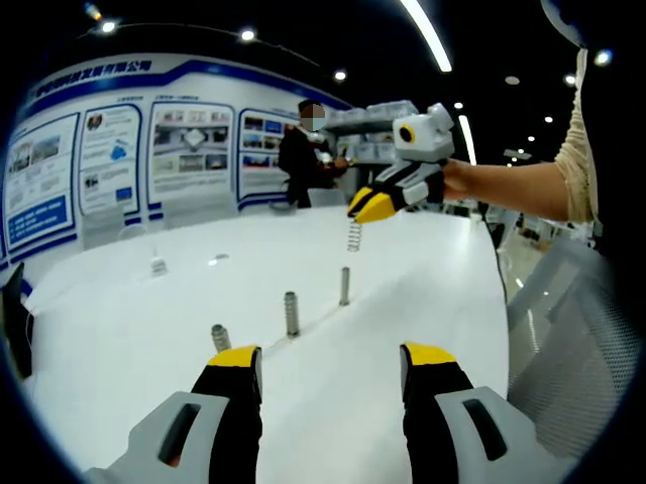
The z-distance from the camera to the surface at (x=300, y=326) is 25.9 centimeters.
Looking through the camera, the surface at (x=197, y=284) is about 34.3 centimeters away.
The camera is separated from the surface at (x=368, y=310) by 29.7 centimeters.
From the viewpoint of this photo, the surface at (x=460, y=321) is 25.4 centimeters away.
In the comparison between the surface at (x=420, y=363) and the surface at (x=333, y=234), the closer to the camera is the surface at (x=420, y=363).
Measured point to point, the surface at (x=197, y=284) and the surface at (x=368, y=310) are 30.5 centimeters apart.
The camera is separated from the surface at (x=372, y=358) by 20.4 centimeters.
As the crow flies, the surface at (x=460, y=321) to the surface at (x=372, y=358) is 15.3 centimeters.
